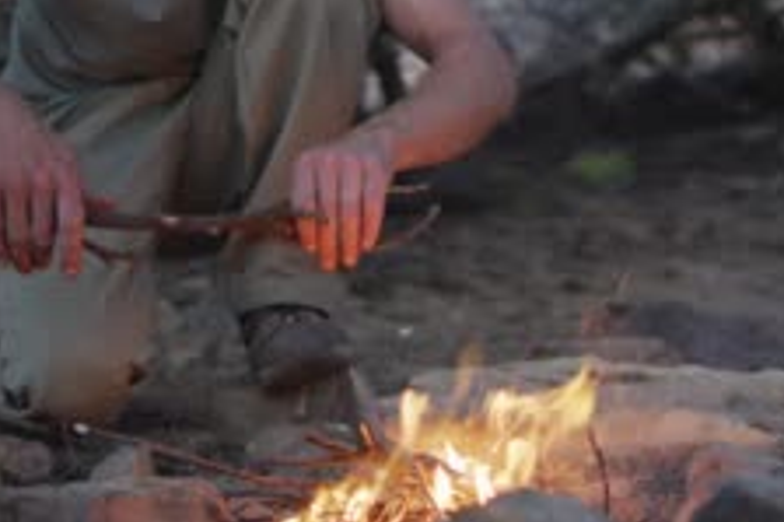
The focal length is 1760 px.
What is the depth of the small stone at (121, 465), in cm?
248.4
